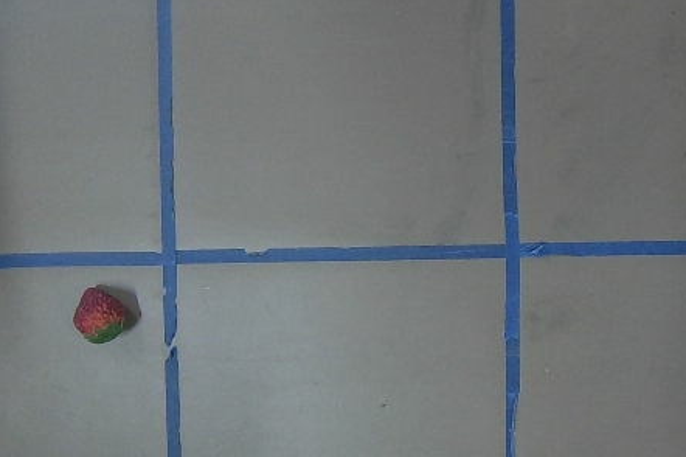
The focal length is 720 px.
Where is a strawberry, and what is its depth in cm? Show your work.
Location: (101, 314)
Endpoints: (89, 339), (111, 295)
Size in pixels = √((111 − 89)² + (339 − 295)²) = 49 px
True size ≈ 3.2 cm
Depth = focal length × true size / size in pixels = 720 × 3.2 / 49 = 47.0 cm
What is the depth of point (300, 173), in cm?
50.8
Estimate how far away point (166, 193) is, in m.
0.510
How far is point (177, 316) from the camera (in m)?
0.513
